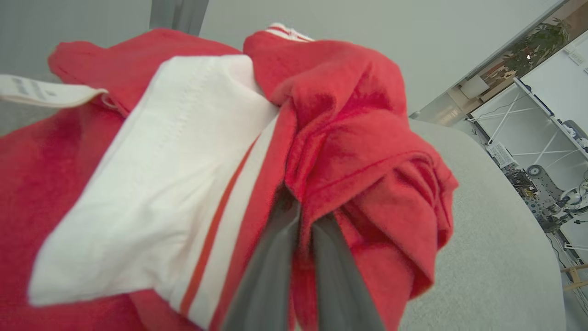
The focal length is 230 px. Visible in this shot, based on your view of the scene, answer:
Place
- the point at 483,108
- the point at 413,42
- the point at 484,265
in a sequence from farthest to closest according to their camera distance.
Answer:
the point at 483,108, the point at 413,42, the point at 484,265

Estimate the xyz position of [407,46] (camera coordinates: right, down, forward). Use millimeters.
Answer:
(320, -333, 623)

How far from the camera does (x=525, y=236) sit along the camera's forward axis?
351 millimetres

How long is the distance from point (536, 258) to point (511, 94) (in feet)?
11.31

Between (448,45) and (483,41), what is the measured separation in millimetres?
152

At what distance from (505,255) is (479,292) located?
4.69 inches

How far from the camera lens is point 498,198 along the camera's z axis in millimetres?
388

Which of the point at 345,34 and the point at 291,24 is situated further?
the point at 345,34

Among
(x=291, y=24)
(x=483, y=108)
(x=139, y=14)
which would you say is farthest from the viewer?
(x=483, y=108)

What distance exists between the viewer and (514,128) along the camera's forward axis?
8.750 ft

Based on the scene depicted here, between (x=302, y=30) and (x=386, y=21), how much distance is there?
0.22 metres

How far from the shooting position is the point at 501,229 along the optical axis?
316 millimetres

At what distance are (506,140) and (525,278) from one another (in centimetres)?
344.5

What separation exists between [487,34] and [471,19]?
14.8 cm

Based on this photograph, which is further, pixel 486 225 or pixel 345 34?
pixel 345 34

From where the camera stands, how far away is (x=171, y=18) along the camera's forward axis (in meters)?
0.36

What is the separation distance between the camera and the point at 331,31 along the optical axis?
0.49m

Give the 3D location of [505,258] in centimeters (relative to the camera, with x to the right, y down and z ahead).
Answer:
(26.4, 11.7, 26.9)

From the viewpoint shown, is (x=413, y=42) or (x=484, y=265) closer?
(x=484, y=265)

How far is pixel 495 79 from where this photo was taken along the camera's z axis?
293.0 centimetres

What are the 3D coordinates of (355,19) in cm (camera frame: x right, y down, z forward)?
(13.8, -32.1, 49.1)

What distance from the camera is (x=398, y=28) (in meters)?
0.55

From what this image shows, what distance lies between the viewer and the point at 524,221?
39.2cm
